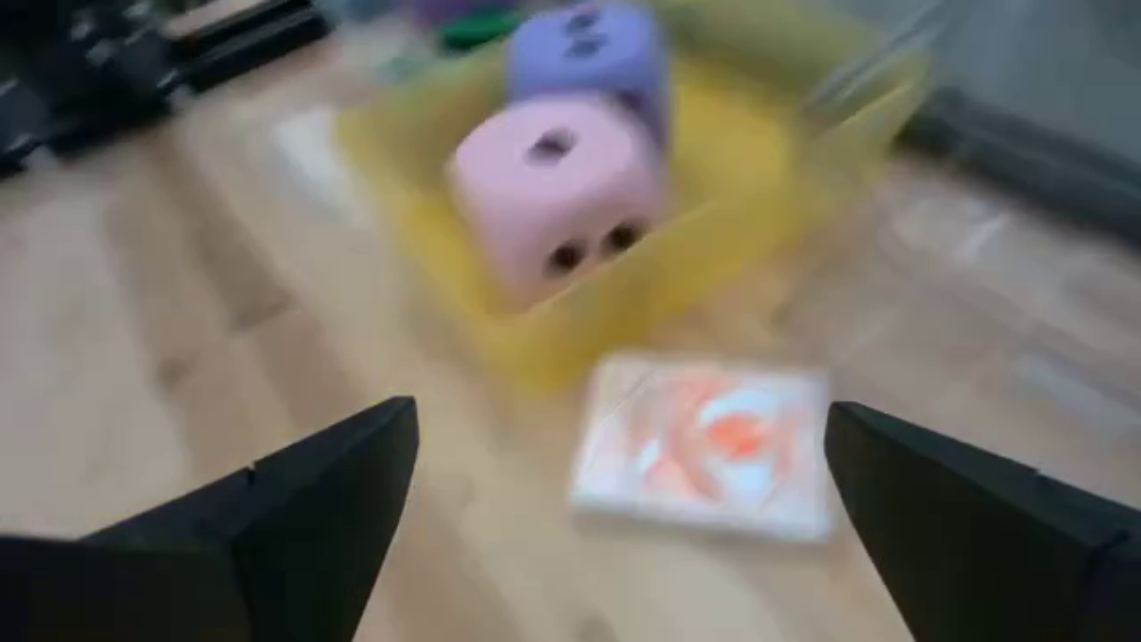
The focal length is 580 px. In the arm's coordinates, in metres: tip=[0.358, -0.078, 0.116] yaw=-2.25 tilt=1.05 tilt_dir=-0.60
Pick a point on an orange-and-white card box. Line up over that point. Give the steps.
Orange-and-white card box: pixel (703, 443)
Going straight down, the gripper lands at: (650, 599)
Error right in the image ≈ 0.025 m
Error up in the image ≈ 0.051 m
Image right, in the arm's axes = (cos(yaw), sin(yaw)) = (cos(-2.25), sin(-2.25)) = (-0.628, -0.778)
Image up, in the arm's axes = (-sin(yaw), cos(yaw)) = (0.778, -0.628)
Move = error right * image right + error up * image up = 0.025 * (-0.628, -0.778) + 0.051 * (0.778, -0.628) = (0.024, -0.051) m
Goal = tip + move = (0.358, -0.078) + (0.024, -0.051) = (0.382, -0.129) m
Distance to move = sqrt(0.024^2 + (-0.051)^2) = 0.056 m
Already lined up (within 0.02 m)? 0.056 >= 0.02, so no
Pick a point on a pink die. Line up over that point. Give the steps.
Pink die: pixel (553, 170)
Going straight down, the gripper lands at: (650, 599)
Error right in the image ≈ -0.025 m
Error up in the image ≈ 0.141 m
Image right, in the arm's axes = (cos(yaw), sin(yaw)) = (cos(-2.25), sin(-2.25)) = (-0.628, -0.778)
Image up, in the arm's axes = (-sin(yaw), cos(yaw)) = (0.778, -0.628)
Move = error right * image right + error up * image up = -0.025 * (-0.628, -0.778) + 0.141 * (0.778, -0.628) = (0.125, -0.069) m
Goal = tip + move = (0.358, -0.078) + (0.125, -0.069) = (0.483, -0.147) m
Distance to move = sqrt(0.125^2 + (-0.069)^2) = 0.143 m
Already lined up (within 0.02 m)? 0.143 >= 0.02, so no
